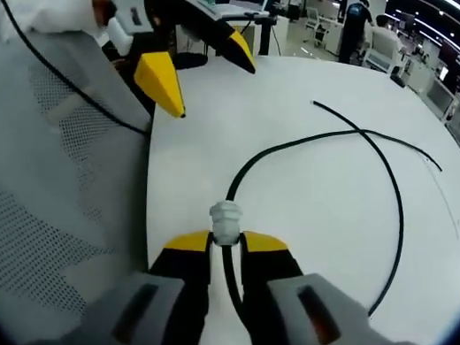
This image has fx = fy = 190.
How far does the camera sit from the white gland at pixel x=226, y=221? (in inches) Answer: 4.8 in.
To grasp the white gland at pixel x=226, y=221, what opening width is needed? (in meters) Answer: 0.019 m.
